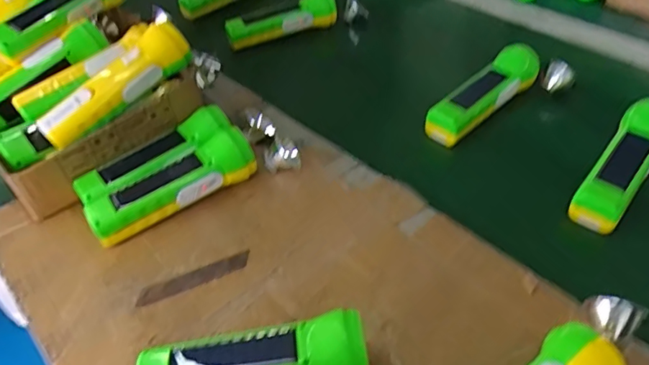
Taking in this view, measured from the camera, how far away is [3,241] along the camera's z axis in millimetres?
508

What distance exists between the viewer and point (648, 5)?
0.752 meters

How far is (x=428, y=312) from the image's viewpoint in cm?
41.9

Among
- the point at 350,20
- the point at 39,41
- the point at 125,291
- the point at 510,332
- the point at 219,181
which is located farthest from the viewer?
the point at 350,20

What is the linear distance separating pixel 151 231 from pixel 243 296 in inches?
4.90

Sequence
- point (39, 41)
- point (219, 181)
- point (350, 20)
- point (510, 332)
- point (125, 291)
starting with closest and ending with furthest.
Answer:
point (510, 332), point (125, 291), point (219, 181), point (39, 41), point (350, 20)

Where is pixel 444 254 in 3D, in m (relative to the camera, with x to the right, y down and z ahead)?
(0.107, 0.064, 0.459)

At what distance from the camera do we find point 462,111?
567mm

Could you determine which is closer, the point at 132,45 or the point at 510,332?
the point at 510,332

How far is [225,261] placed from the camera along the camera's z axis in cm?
46.6

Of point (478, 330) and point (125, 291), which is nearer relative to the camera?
point (478, 330)

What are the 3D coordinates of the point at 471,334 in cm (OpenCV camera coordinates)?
(11.5, 11.9, 40.2)

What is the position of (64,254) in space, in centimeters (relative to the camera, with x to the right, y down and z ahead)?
(-24.6, 6.8, 48.8)

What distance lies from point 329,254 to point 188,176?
0.155 m

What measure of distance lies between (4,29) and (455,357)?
55.9 cm

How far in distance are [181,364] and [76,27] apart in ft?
1.417

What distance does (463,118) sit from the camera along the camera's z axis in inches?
22.17

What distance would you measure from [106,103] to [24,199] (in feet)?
0.395

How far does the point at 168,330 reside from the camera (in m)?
0.419

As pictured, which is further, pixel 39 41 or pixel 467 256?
pixel 39 41

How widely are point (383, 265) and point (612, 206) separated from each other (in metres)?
0.213

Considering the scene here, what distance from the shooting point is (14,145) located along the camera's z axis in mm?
527

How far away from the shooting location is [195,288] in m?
0.449
